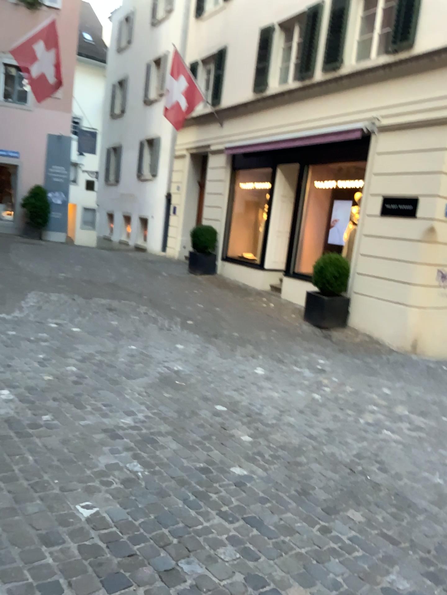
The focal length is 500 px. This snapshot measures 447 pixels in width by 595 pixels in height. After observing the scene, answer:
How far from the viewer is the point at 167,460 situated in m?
2.88

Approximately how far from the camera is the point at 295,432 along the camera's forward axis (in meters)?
3.79

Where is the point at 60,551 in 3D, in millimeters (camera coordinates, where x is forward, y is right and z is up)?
(1937, -629, -1010)

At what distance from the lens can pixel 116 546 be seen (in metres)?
2.02

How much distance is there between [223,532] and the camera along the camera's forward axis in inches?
89.1

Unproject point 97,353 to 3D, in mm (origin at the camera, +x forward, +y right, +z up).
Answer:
(4801, -1201, -600)

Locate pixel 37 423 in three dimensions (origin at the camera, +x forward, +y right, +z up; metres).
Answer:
(3.01, -1.12, -0.80)

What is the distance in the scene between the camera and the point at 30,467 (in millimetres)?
2484

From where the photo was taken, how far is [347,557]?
228 cm

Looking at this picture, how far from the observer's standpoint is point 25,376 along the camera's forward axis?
378cm

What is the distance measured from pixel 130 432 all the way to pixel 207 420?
0.70 meters

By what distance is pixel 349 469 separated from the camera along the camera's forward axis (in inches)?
129

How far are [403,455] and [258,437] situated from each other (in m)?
1.13

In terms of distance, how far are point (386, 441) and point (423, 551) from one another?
5.01 feet

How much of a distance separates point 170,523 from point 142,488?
1.01ft

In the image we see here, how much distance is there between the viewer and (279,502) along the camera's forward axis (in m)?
2.65
